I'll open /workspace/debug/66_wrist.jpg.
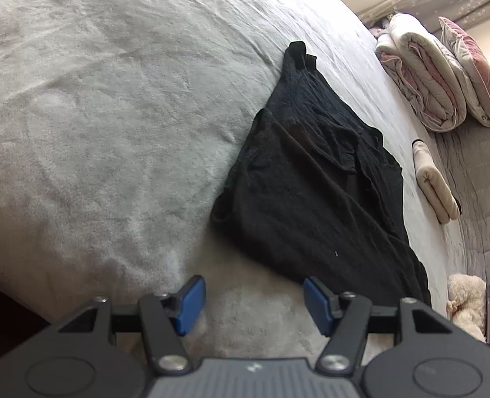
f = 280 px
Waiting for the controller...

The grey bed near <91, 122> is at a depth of 14.4 cm.
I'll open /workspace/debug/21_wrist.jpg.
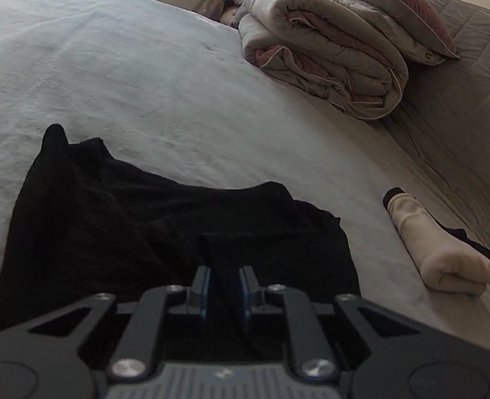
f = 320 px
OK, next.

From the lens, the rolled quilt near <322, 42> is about 76.3 cm away.
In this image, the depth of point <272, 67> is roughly 85.0 cm.
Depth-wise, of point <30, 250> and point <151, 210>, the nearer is point <30, 250>.
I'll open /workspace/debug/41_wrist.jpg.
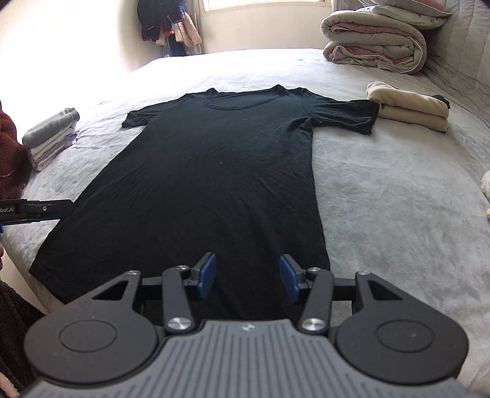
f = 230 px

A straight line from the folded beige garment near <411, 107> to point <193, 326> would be 50.3 cm long.
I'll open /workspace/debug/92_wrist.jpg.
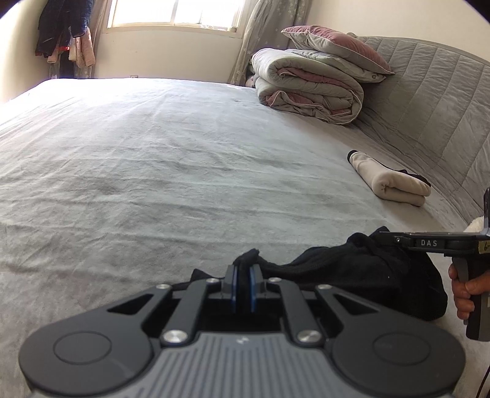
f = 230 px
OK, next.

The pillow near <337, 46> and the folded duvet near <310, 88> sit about 25.4 cm from each other.
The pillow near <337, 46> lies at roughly 72.5 cm from the camera.
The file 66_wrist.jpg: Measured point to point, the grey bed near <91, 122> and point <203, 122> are 8.7 cm apart.
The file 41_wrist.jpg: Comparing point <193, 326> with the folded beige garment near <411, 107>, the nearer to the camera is point <193, 326>.
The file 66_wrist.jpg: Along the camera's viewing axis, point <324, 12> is 70.2 cm out.
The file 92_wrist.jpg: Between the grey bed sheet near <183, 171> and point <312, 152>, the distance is 35.0 cm.
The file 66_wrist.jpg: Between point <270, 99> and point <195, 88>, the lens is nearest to point <195, 88>.
